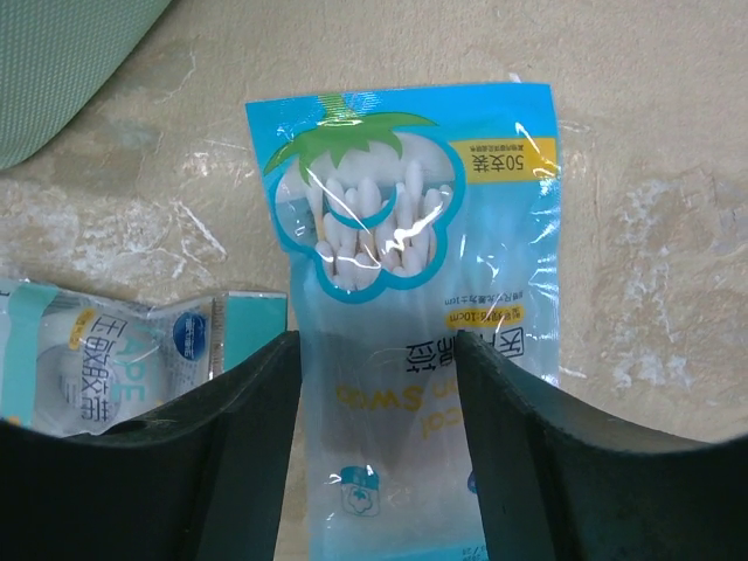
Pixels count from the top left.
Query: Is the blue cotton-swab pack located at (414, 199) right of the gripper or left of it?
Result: right
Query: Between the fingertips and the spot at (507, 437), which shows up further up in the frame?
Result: the fingertips
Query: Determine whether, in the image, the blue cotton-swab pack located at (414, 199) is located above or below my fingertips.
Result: above
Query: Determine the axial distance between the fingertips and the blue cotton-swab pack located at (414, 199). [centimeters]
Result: around 2.7 cm
